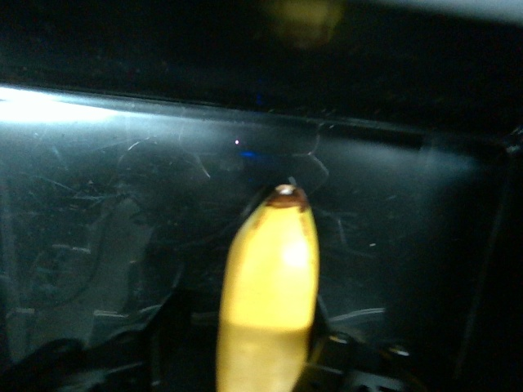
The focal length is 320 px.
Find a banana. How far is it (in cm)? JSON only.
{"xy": [270, 293], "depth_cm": 9.9}
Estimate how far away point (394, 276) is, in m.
0.146
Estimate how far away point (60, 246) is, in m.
0.144
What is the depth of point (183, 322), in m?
0.149
